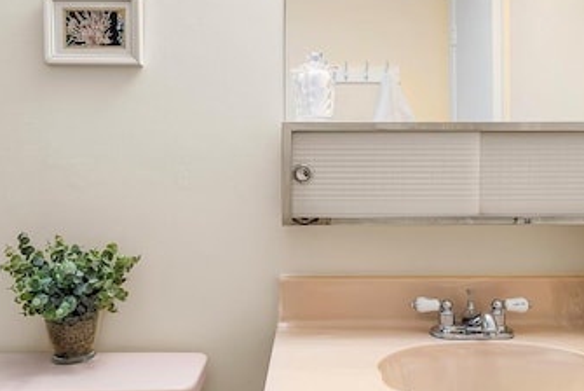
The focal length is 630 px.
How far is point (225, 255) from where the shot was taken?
1.20 metres

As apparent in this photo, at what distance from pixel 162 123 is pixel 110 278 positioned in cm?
30

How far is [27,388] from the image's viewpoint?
1.03 m

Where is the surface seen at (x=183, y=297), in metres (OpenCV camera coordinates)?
(-0.20, 0.19, 1.21)

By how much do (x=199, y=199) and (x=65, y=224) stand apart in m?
0.26

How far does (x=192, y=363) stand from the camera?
113 cm

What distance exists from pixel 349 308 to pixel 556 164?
46cm

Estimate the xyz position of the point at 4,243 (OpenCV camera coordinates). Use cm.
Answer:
(-54, 9, 121)

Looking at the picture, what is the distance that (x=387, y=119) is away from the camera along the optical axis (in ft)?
3.79

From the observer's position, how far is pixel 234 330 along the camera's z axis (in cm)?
121

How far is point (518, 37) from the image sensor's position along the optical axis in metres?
1.17

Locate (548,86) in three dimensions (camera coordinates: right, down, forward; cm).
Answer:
(48, -21, 117)

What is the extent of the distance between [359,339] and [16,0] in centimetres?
88

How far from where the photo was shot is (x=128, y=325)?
121cm

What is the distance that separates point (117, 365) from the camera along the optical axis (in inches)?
44.1

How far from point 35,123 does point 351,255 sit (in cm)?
64

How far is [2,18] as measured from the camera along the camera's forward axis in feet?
3.91

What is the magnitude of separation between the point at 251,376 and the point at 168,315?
7.7 inches
